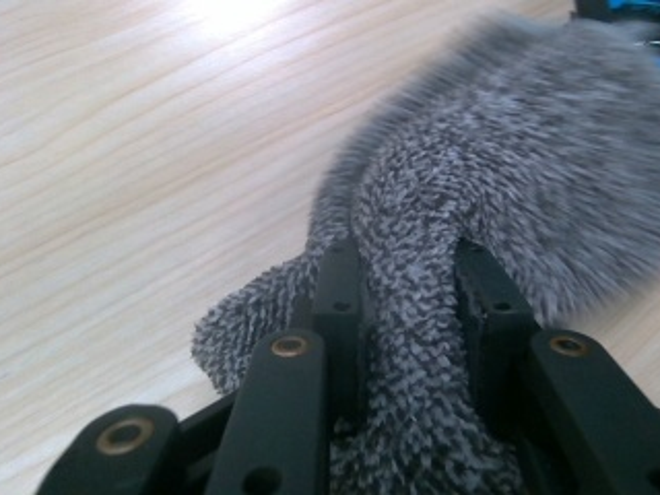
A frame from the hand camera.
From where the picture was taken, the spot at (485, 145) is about 9.8 centimetres away.
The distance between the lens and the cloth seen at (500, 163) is 9.7 centimetres.
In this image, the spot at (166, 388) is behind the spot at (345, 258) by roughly 4.6 centimetres.
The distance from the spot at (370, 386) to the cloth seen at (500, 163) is 5.6 centimetres.
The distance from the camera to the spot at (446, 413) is 6.9 centimetres.
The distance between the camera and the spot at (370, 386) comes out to 7.4 centimetres.
